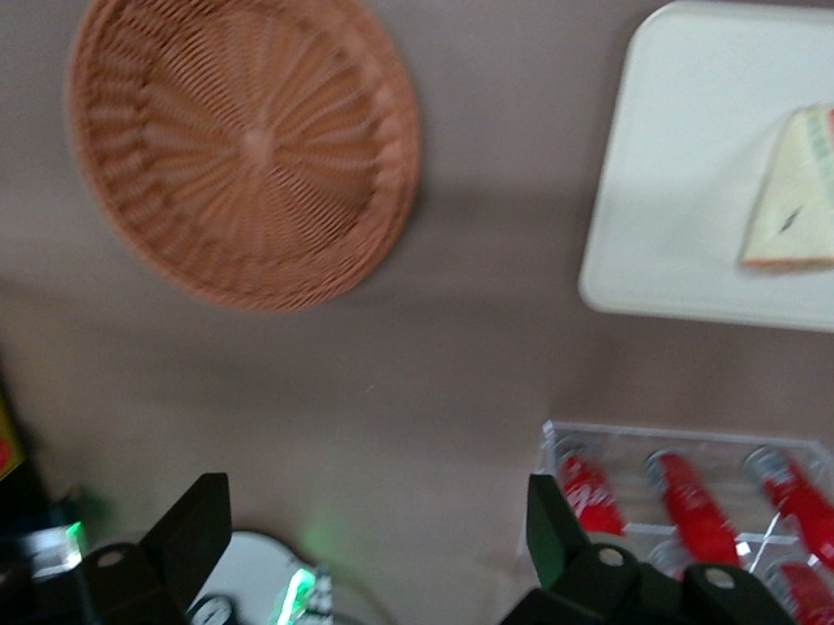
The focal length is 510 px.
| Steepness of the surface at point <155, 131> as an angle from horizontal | 12 deg |
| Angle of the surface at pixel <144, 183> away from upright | 36 deg |
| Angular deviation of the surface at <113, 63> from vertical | 33 deg |
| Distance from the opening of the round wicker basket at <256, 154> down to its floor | 1.8 inches |
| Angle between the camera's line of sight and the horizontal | 65 deg |
